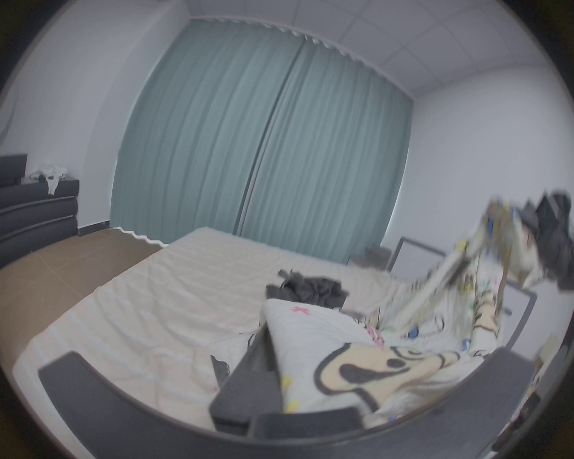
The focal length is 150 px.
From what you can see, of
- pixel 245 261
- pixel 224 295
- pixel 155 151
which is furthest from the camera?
pixel 155 151

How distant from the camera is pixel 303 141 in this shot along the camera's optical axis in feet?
4.522

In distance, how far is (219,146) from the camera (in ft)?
4.157

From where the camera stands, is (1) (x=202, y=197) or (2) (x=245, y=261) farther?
(1) (x=202, y=197)

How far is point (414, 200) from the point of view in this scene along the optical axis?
1.440 meters

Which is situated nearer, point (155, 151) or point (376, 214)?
point (155, 151)

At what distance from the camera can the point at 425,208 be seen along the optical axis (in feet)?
4.202

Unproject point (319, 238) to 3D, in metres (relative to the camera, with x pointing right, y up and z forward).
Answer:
(0.359, -0.095, 1.624)

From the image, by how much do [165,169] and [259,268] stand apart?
137.5 cm

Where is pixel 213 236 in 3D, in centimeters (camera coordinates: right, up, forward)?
(-51.7, -5.5, 104.8)

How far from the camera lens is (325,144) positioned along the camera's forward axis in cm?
141.8

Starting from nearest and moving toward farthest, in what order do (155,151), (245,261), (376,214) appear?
(245,261) < (155,151) < (376,214)

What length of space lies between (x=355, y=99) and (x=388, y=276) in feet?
6.419

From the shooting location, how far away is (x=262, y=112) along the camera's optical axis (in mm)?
1249

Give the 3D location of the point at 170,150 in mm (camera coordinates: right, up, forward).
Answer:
(-1129, 771, 1187)

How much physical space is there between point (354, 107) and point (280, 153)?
1.044 m

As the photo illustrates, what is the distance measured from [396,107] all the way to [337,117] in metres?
1.033

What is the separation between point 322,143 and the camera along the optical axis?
141.3cm

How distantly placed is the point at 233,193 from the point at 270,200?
0.355m

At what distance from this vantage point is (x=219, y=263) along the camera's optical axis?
729 millimetres

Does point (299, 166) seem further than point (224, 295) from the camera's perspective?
Yes

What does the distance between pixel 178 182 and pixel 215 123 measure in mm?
671

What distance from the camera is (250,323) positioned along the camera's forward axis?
43.2 centimetres
